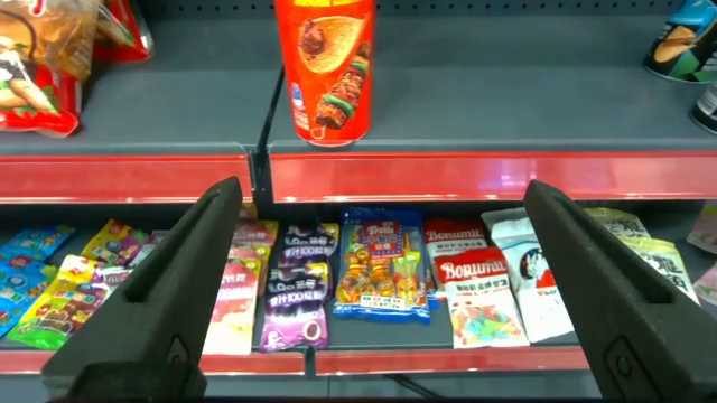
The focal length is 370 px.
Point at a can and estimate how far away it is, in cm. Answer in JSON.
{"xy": [325, 26], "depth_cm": 22.9}
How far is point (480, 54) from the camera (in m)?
0.414
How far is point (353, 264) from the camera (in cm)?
65.5
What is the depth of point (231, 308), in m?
0.609
